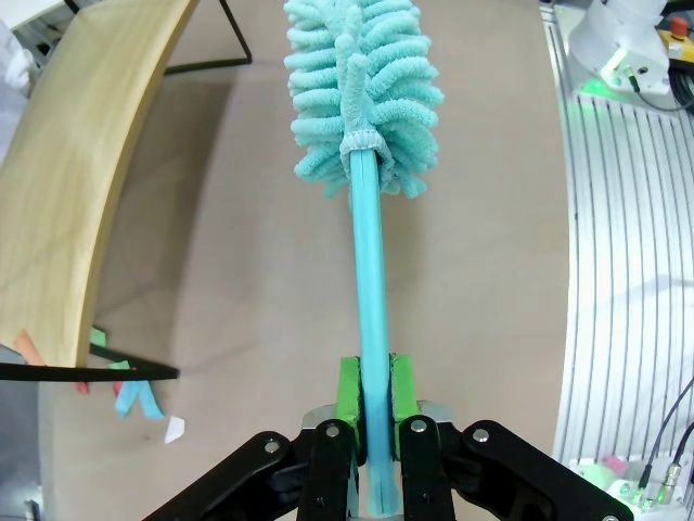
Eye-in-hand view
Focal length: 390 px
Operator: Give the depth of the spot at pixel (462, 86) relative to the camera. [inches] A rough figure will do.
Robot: 17 in.
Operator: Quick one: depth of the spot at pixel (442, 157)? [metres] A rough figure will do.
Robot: 0.41 m.
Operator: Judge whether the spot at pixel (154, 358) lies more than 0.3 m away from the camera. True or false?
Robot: True.
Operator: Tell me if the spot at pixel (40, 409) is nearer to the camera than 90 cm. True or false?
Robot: True.
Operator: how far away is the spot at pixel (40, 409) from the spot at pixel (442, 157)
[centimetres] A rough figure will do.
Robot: 62 cm.
